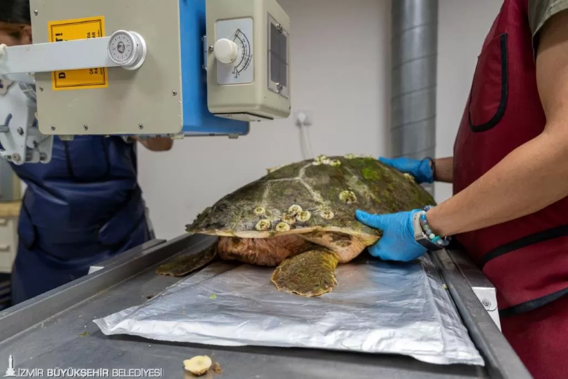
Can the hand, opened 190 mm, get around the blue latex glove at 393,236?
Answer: yep
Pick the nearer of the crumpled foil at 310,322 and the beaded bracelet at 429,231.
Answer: the crumpled foil
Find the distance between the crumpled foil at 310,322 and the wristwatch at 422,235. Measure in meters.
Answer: 0.258 m
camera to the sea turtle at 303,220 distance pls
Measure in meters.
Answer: 0.797 m
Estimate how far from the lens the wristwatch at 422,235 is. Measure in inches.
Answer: 30.0 in
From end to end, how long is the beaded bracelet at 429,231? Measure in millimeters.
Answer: 64 mm
